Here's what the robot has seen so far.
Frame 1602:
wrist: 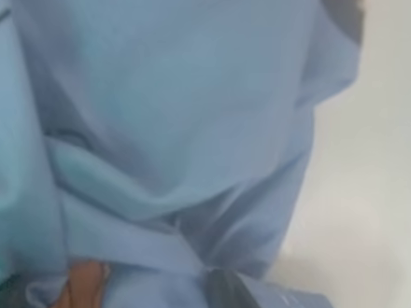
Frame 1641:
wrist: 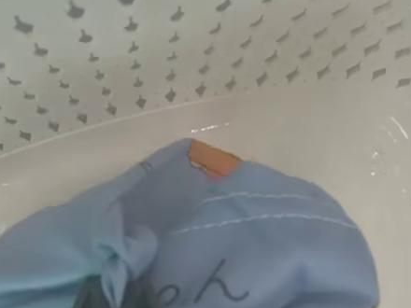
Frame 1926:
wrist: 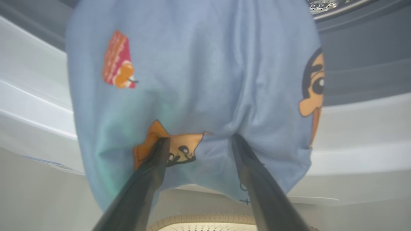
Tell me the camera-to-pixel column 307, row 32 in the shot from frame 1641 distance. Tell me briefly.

128 mm from the camera.

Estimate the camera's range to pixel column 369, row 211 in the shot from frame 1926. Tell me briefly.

About 307 mm.

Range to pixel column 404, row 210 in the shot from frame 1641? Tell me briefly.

Maybe 189 mm.

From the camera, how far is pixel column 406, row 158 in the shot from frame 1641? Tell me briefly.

I'd estimate 184 mm.

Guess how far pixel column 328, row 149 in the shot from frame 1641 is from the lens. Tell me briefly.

I'd say 185 mm.

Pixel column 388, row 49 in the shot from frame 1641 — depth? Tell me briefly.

I'd say 145 mm.

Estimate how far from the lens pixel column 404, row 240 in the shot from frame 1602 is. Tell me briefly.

119 mm.

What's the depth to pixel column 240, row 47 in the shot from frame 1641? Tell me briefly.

The camera is 129 mm from pixel column 240, row 47 in the shot from frame 1641.

